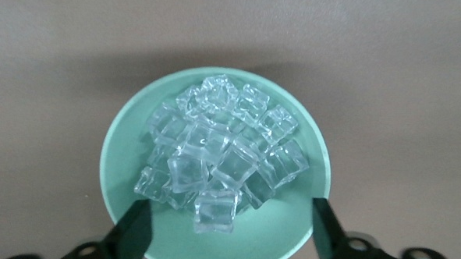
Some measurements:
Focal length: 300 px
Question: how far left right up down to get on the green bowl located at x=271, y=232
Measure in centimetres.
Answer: 2.3 cm to the right and 2.8 cm down

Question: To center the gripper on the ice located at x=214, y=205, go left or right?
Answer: left

